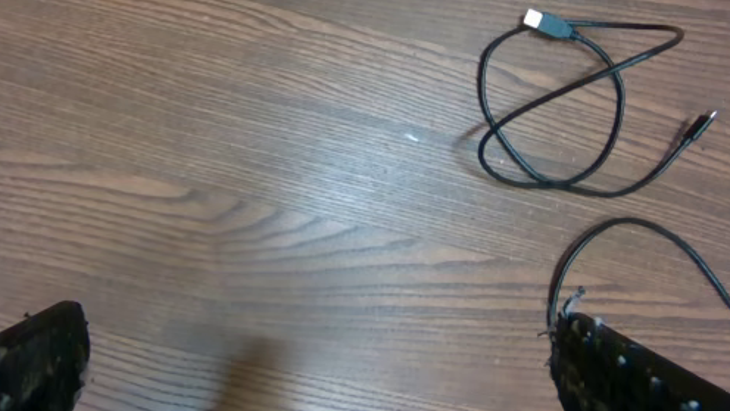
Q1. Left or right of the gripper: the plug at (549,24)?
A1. Right.

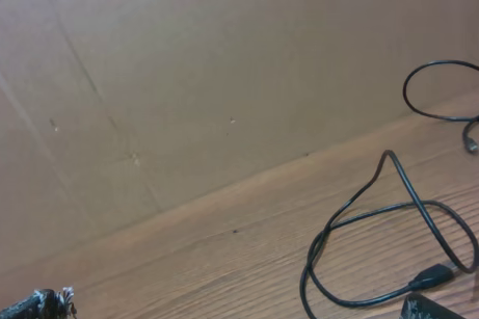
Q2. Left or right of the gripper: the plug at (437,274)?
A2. Right.

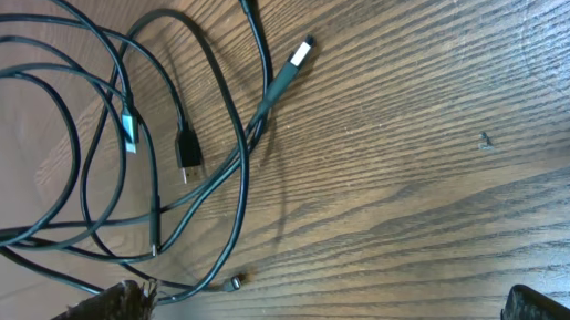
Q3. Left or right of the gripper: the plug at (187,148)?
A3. Left.

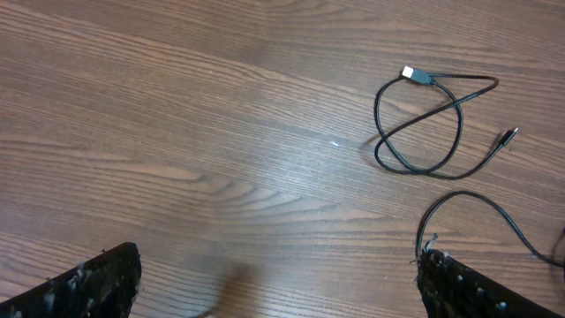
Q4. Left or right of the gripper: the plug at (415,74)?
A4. Right.

